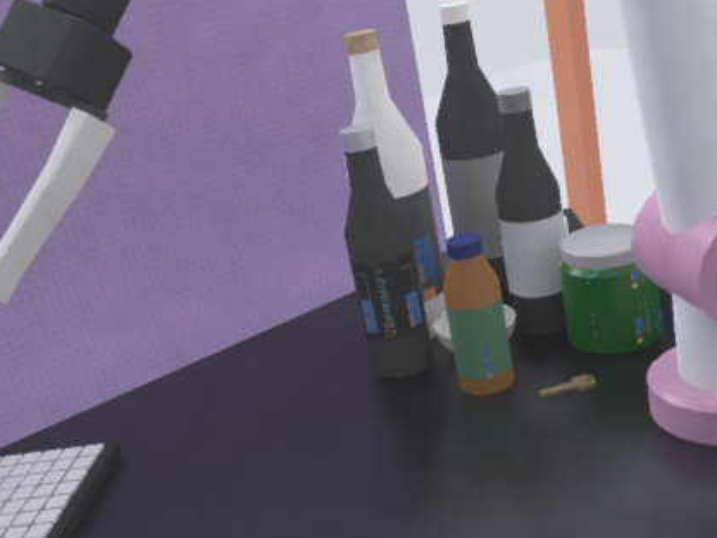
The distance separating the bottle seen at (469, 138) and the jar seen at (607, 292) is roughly 9.4 inches.
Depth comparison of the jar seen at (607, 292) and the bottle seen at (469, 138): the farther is the bottle.
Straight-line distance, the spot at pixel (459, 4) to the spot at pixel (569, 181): 76.9 inches.
